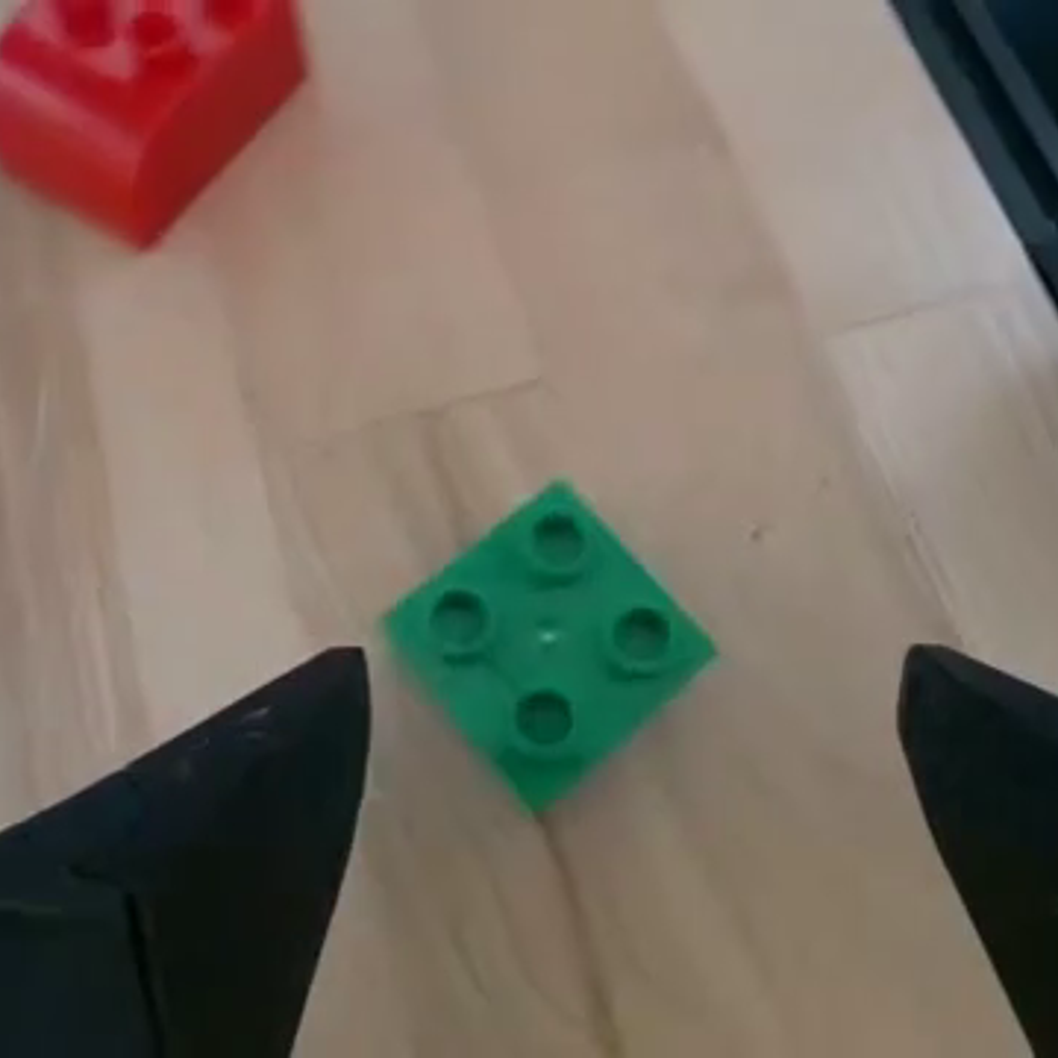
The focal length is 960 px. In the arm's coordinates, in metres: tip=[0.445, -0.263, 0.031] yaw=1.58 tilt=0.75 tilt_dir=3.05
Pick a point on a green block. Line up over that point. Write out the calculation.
Green block: at (551, 645)
Where the gripper would land: (615, 727)
Gap right in the picture ≈ -0.008 m
Gap up in the picture ≈ 0.011 m
Picture right, in the arm's axes = (cos(yaw), sin(yaw)) = (cos(1.58), sin(1.58)) = (-0.009, 1.000)
Picture up, in the arm's axes = (-sin(yaw), cos(yaw)) = (-1.000, -0.009)
Move = gap right * picture right + gap up * picture up = -0.008 * (-0.009, 1.000) + 0.011 * (-1.000, -0.009) = (-0.011, -0.008) m
New position = tip + move = (0.445, -0.263) + (-0.011, -0.008) = (0.434, -0.271) m
Length of the move = sqrt((-0.011)^2 + (-0.008)^2) = 0.014 m
Lined up before the move (within 0.02 m)? 0.014 < 0.02, so yes
